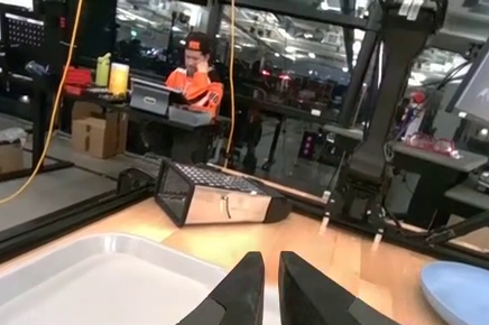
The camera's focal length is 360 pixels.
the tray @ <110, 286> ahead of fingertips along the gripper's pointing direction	23.9 centimeters.
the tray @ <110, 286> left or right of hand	Left.
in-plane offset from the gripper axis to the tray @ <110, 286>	14.6 centimeters to the left, then 15.9 centimeters down.
